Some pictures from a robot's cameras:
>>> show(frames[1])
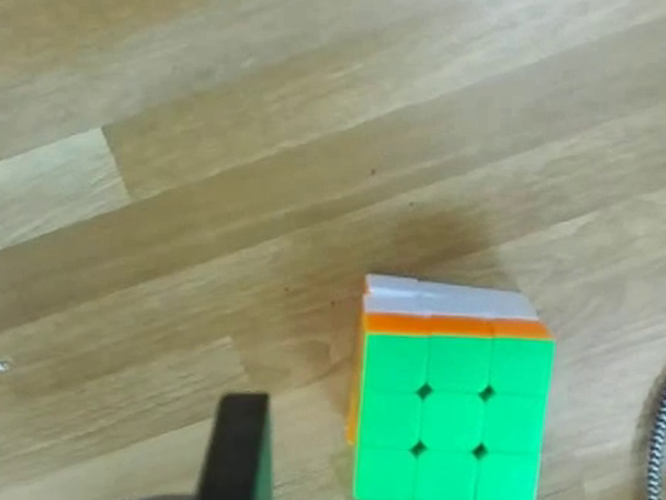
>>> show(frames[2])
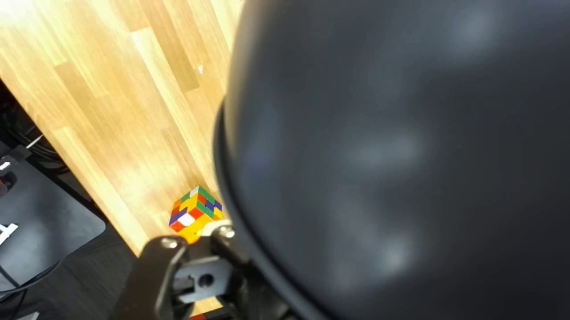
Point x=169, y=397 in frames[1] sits 353 mm from the camera.
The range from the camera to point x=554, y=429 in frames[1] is 359 mm.
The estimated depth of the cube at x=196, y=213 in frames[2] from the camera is 485 mm.
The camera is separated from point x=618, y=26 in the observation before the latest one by 325 mm.
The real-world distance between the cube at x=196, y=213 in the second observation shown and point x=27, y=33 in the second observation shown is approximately 298 mm.
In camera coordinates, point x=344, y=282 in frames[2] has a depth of 74 mm.
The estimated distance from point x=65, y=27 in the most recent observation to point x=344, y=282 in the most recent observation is 445 mm.
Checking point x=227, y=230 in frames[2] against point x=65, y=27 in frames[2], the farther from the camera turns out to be point x=65, y=27 in frames[2].
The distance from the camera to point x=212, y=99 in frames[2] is 448 mm.
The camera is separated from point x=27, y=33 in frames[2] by 376 mm.
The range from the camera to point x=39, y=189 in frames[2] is 480 mm.
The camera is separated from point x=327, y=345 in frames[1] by 350 mm.
